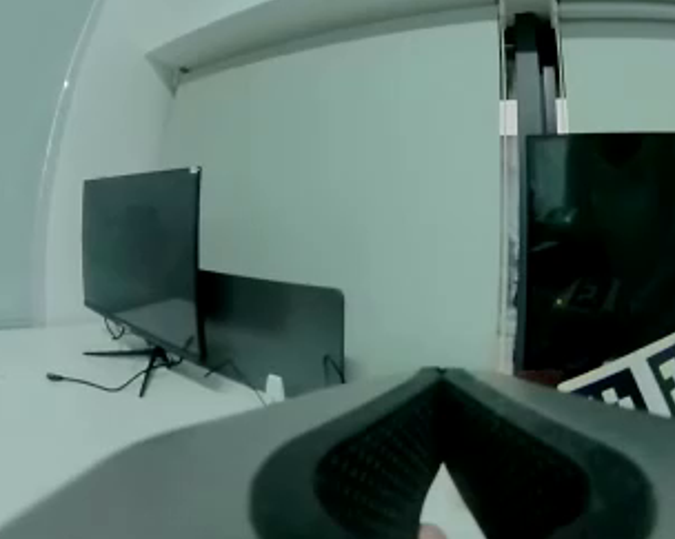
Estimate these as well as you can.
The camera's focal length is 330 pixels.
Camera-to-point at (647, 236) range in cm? 22.9 cm.
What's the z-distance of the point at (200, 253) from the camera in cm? 116.4 cm.
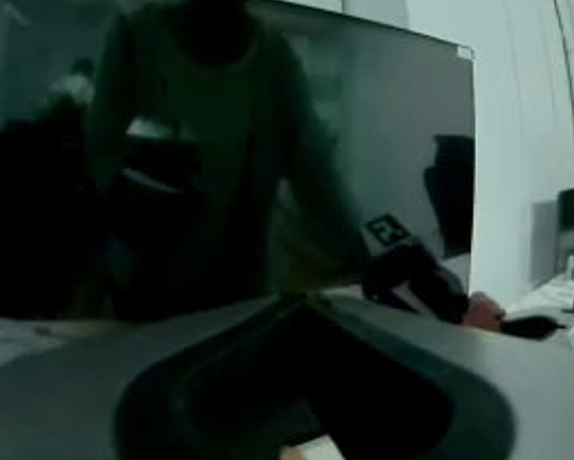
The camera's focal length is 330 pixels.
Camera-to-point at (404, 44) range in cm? 24.2 cm.
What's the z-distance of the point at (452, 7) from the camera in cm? 63.8 cm.
